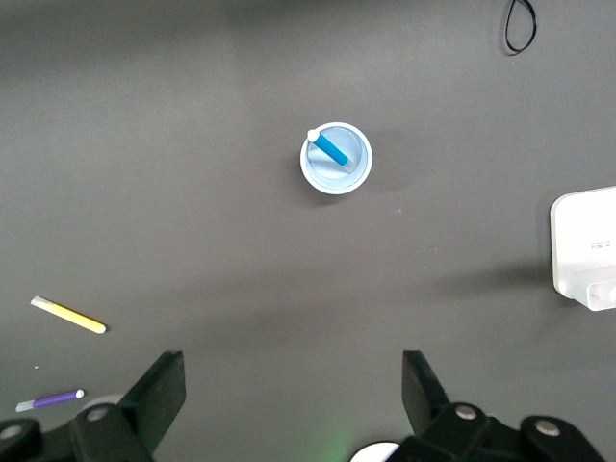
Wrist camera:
How far is the point at (501,168) to the point at (277,117)? In inches, please.
13.6
I need to know which is nearer the camera, the point at (501,168) or the point at (250,361).
point at (501,168)
How far away from the viewer does the point at (190,168) sit? In inches, please.
22.9
